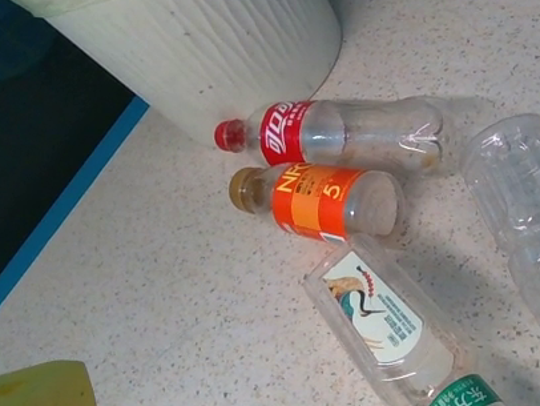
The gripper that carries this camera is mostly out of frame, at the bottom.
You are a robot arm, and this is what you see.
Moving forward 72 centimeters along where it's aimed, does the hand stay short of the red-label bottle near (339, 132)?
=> No
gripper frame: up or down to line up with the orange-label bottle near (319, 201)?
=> The gripper should go down.
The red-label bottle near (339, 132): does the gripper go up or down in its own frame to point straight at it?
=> It's down in the gripper's frame.
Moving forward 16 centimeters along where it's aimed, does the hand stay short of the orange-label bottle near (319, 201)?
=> Yes
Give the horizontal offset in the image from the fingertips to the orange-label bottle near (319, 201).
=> Maybe 17 millimeters to the left.
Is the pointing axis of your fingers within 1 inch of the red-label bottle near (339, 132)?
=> No
